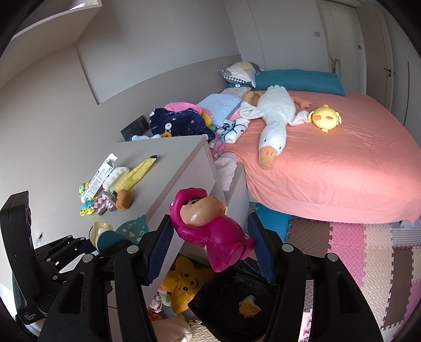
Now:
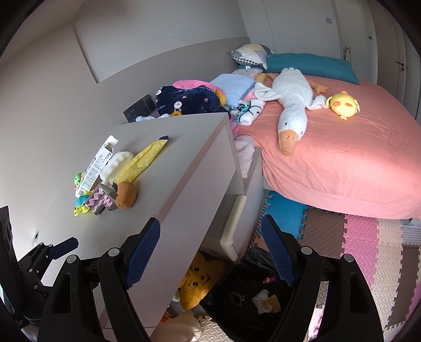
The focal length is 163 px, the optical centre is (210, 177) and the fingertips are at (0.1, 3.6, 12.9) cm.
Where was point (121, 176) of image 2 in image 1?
[120, 185]
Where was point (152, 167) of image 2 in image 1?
[143, 180]
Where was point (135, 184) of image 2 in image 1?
[131, 192]
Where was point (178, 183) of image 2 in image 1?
[162, 191]
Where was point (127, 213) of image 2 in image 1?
[124, 213]
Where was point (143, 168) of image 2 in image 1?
[137, 180]
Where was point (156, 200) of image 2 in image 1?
[146, 204]
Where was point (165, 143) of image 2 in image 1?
[154, 161]
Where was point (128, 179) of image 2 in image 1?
[125, 188]
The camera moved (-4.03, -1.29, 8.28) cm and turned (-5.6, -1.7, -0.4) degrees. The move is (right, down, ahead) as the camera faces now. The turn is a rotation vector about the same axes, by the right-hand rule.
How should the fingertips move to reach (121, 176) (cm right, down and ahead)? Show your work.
In image 1: (120, 185)
Lens distortion: too large to triangulate
Depth ≈ 26.7 cm
Right of the camera ≈ -16.3 cm
Down from the camera ≈ -0.2 cm
Offset = (right, down, depth) - fingertips = (-16.3, -0.2, 26.7) - (0.1, 3.6, 12.9) = (-16.4, -3.8, 13.8) cm
Is that point where the fingertips would close? no
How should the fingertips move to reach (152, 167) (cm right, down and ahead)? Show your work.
In image 1: (143, 180)
Lens distortion: small
With the camera's turn undone = (143, 180) rotated by (5.6, 1.7, 0.4) degrees = (148, 164)
Disparity in x = 148 - 152 = -4 px, too small to triangulate
Depth ≈ 29.2 cm
Right of the camera ≈ -11.0 cm
Down from the camera ≈ -1.8 cm
Offset = (right, down, depth) - fingertips = (-11.0, -1.8, 29.2) - (0.1, 3.6, 12.9) = (-11.1, -5.4, 16.3) cm
Is that point where the fingertips would close? no
